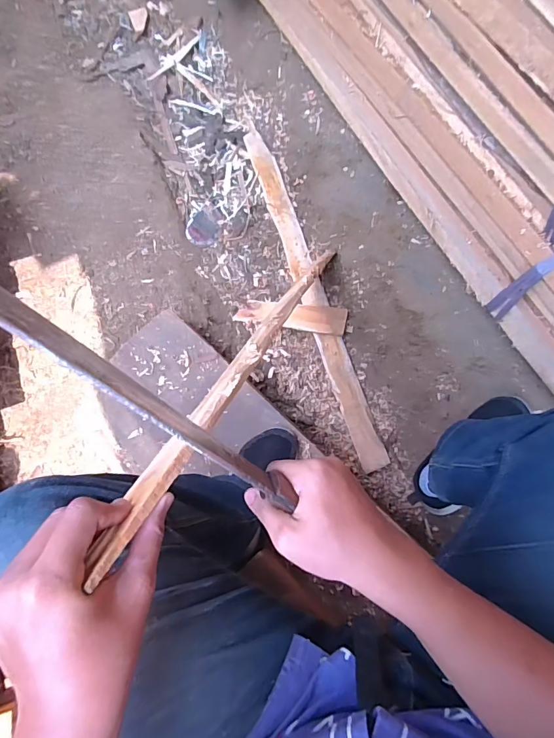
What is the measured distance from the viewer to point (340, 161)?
92.5cm

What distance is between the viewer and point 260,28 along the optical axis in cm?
101.3

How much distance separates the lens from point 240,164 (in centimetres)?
102.1

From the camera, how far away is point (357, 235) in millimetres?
921

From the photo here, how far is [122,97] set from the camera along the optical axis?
111.0 cm

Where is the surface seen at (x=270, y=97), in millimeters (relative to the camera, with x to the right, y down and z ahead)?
(-15, -665, 1020)

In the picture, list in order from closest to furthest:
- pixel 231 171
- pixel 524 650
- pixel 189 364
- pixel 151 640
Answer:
pixel 524 650, pixel 151 640, pixel 189 364, pixel 231 171

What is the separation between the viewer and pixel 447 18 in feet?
2.074

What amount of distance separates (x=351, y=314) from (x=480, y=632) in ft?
2.373

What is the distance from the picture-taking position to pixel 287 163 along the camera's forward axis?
3.307 feet

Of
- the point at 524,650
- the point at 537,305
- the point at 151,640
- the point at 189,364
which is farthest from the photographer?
the point at 189,364

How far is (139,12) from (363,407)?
1272 millimetres

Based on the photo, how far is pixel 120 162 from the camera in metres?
1.030

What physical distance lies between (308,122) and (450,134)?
0.415 meters

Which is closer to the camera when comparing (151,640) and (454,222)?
(151,640)

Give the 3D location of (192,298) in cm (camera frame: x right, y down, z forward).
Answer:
(-19.4, -16.2, 95.2)

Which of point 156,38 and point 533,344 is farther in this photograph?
point 156,38

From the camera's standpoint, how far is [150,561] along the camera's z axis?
0.249 meters

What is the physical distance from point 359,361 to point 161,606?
68.5cm

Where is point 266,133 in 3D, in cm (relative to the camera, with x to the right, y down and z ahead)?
(-2.5, -58.4, 103.3)

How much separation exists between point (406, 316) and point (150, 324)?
526 millimetres

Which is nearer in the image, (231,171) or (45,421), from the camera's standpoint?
(45,421)

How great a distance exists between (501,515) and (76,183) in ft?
3.738
